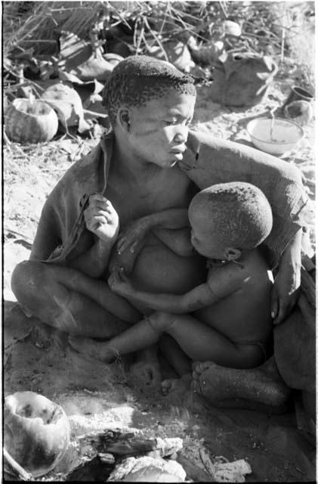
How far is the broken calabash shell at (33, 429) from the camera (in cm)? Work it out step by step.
Opposite edges: (33, 392), (34, 478)
Physical size ≈ 31.4 cm
Size in the image = √((34 - 33)² + (478 - 392)²) = 86 px
Focal length ≈ 820 px
Distance from the camera = focal length · physical size / size in the image = 820 · 31.4 / 86 = 299.4 cm
